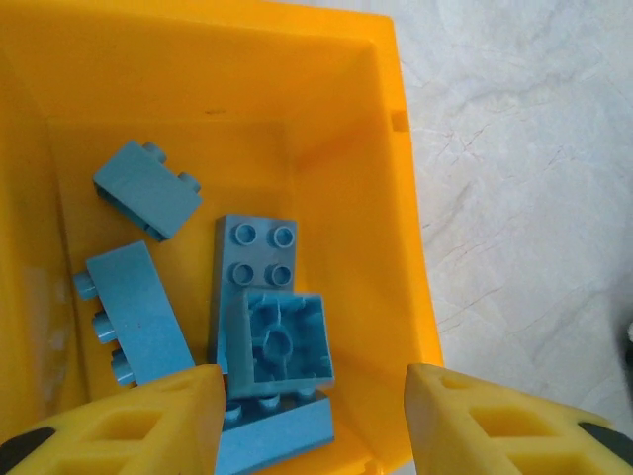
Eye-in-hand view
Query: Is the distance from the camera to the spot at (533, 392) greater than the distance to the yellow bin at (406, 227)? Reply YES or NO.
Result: YES
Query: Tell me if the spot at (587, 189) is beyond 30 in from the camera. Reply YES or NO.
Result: NO
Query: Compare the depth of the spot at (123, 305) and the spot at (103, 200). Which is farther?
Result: the spot at (103, 200)
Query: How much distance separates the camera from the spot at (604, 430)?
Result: 2.4 in
